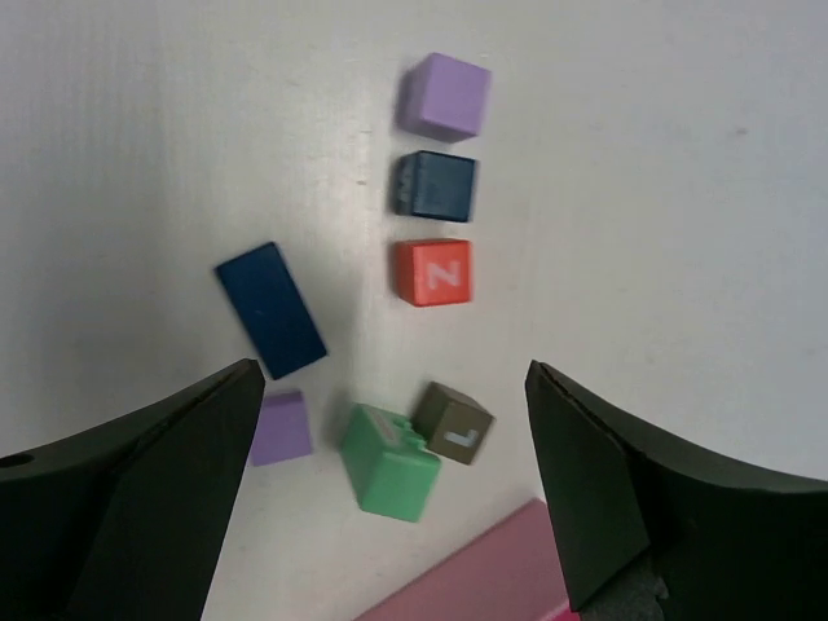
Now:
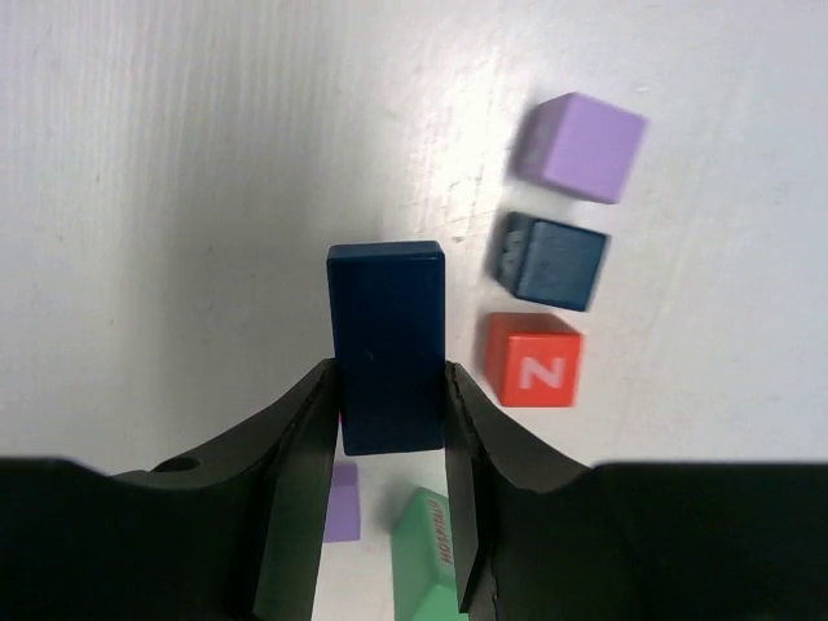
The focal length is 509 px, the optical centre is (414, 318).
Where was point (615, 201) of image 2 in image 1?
[477, 133]
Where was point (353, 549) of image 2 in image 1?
[307, 466]
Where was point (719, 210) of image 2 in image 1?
[557, 145]
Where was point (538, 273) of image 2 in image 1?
[428, 193]
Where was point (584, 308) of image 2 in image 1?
[467, 219]
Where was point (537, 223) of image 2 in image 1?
[421, 153]
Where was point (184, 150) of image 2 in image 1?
[118, 123]
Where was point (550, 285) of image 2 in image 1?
[438, 202]
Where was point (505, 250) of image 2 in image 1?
[400, 184]
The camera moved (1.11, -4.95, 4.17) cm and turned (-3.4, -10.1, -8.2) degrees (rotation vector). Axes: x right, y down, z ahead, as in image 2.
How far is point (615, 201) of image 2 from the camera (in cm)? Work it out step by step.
Same point in image 1: (477, 133)
Lens distortion: small
Without the rotation = (477, 133) rotated by (3.4, 10.1, 8.2) degrees = (604, 107)
Shift in y = 107 - 201 = -94 px
Pixels from centre = 107 - 318 = -211 px
Depth = (focal length * move down - pixels from centre * move ahead) / shift = (509 * (-4.95) - (-211) * 4.17) / (-94) = (-2519.55 - (-879.87)) / (-94) = -1639.68 / (-94) = 17.4 cm
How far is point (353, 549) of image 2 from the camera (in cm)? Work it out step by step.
Same point in image 1: (307, 466)
Lens distortion: small
Without the rotation = (307, 466) rotated by (3.4, 10.1, 8.2) degrees = (382, 421)
Shift in y = 421 - 549 = -128 px
Pixels from centre = 421 - 318 = 103 px
Depth = (focal length * move down - pixels from centre * move ahead) / shift = (509 * (-4.95) - 103 * 4.17) / (-128) = (-2519.55 - 429.51) / (-128) = -2949.06 / (-128) = 23.0 cm
